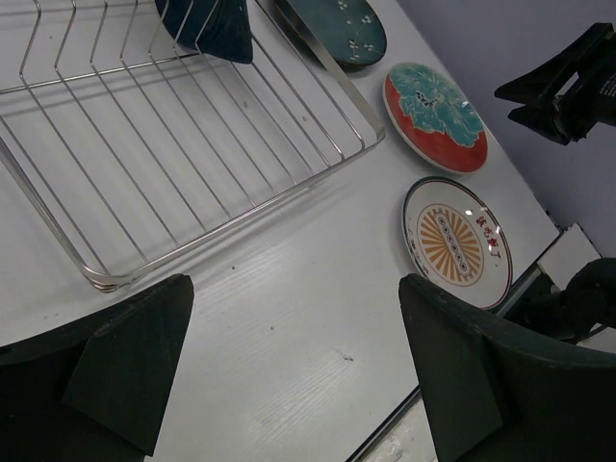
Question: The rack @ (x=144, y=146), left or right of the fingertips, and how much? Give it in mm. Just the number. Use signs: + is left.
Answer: 158

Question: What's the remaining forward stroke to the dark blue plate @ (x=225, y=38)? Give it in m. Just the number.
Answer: 0.322

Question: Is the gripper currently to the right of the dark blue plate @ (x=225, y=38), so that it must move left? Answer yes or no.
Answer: yes

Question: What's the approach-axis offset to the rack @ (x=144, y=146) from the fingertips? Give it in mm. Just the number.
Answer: 223

